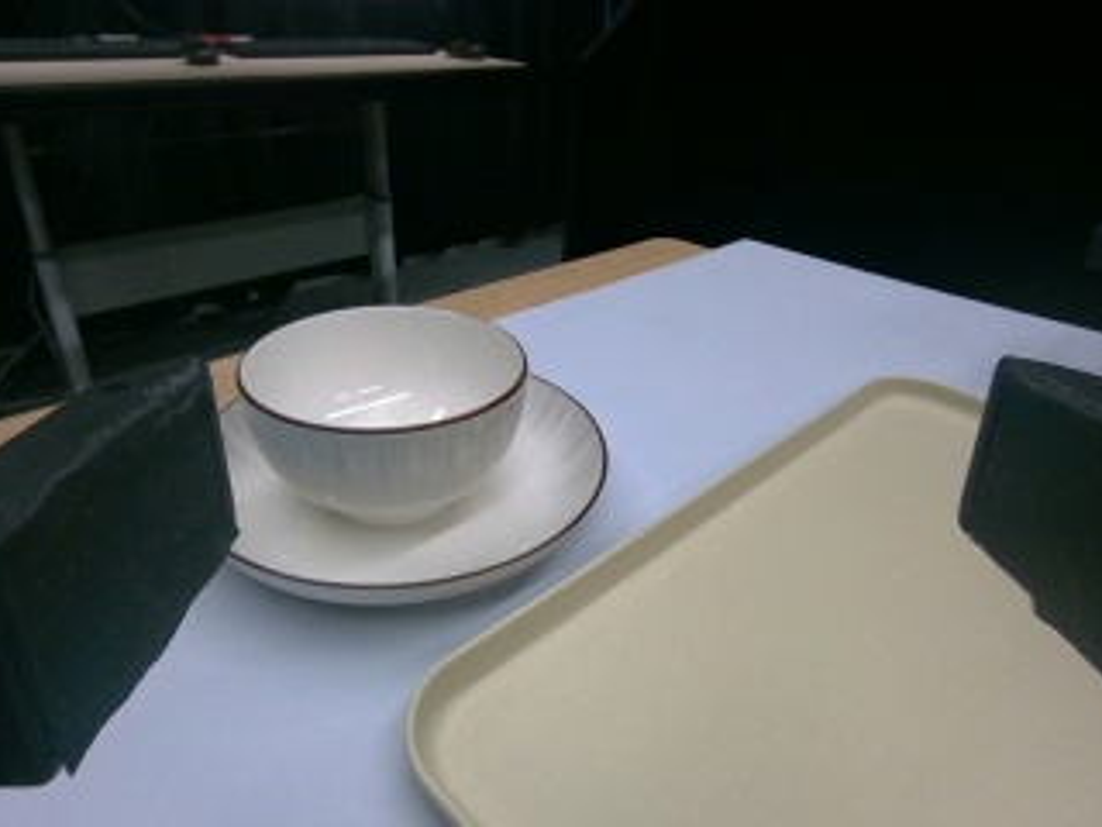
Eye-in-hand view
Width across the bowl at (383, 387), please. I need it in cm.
I'd say 10.2 cm.

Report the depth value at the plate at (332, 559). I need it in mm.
It's roughly 297 mm from the lens.

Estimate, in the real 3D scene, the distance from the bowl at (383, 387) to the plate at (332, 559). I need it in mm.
They're about 93 mm apart.

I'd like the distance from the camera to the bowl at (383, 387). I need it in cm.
About 35.7 cm from the camera.

